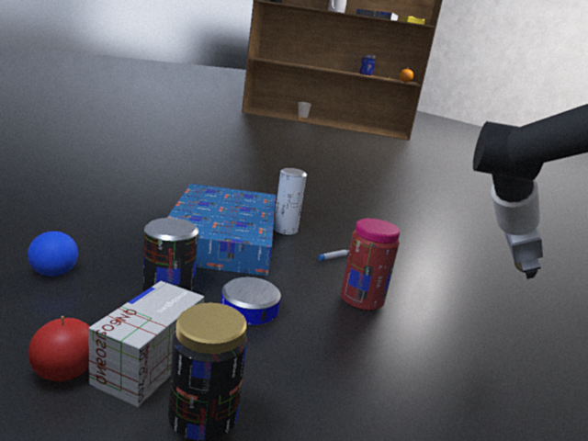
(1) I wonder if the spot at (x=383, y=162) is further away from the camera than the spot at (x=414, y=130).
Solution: no
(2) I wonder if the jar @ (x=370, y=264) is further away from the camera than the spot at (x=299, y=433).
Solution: yes
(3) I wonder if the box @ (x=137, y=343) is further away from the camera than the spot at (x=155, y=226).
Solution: no
